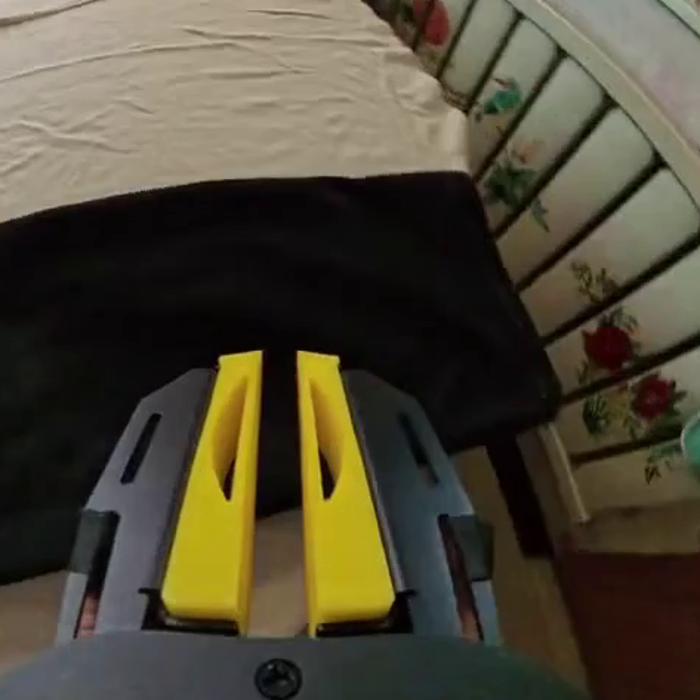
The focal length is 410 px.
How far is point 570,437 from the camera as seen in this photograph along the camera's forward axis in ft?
2.90

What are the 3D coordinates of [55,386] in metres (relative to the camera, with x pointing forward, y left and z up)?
(0.227, 0.192, -0.024)

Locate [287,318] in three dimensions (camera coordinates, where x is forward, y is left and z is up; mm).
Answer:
(287, 43, 22)

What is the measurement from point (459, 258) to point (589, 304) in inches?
23.17

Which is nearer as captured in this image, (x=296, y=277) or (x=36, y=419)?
(x=36, y=419)

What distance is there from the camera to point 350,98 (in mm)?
419

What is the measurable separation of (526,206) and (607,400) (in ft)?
1.43

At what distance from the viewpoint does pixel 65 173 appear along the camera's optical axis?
293mm

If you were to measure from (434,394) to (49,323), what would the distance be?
27.5 centimetres

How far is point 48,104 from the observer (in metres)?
0.32

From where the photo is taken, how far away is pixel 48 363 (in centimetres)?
23.0

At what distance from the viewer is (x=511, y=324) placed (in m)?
0.31

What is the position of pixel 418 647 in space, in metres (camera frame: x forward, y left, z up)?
(0.049, -0.011, -0.040)

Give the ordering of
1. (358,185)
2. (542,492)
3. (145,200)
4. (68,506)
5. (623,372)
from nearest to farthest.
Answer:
(68,506), (145,200), (358,185), (623,372), (542,492)

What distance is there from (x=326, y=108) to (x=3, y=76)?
39.6 cm

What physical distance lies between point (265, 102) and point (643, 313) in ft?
2.29

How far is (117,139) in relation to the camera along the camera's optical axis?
320 mm

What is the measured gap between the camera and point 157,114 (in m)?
0.34

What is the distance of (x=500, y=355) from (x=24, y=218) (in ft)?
1.25

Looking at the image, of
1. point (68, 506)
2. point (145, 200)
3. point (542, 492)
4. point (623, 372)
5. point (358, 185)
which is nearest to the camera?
point (68, 506)

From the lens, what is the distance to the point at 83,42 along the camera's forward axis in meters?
0.37

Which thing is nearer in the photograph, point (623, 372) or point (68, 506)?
point (68, 506)

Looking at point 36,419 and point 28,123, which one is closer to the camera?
point 36,419
